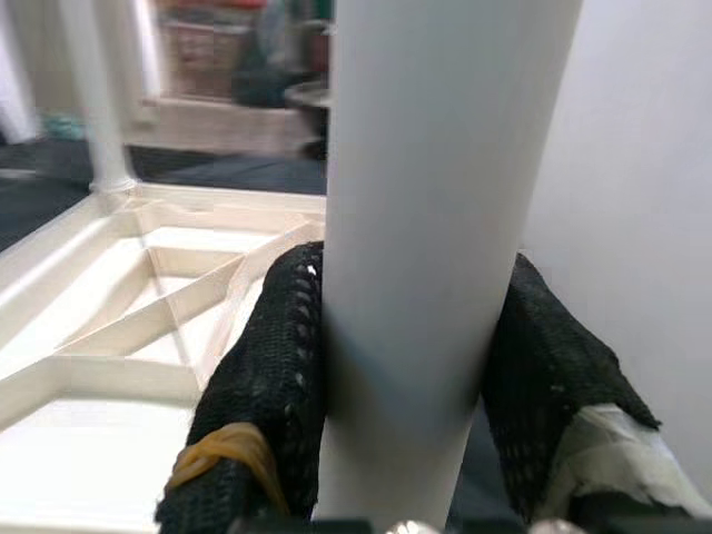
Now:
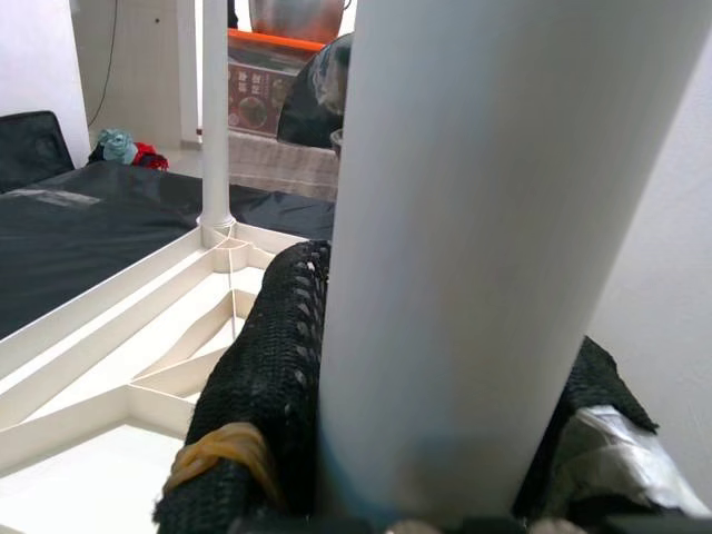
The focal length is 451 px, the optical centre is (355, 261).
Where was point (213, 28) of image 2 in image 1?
out of view
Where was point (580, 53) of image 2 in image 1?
out of view
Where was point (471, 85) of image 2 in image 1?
out of view
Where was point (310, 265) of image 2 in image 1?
on the gripper
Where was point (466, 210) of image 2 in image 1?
out of view
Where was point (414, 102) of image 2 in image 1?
out of view
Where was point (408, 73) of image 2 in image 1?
out of view
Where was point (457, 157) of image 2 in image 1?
out of view
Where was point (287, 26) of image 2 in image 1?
out of view
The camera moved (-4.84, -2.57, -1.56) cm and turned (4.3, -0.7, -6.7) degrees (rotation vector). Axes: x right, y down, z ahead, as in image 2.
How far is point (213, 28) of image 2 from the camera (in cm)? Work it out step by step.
In image 1: out of view, so can't triangulate
Depth by eye ≈ 50.8 cm
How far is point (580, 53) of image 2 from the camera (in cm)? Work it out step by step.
In image 1: out of view, so can't triangulate
Depth by eye ≈ 4.8 cm
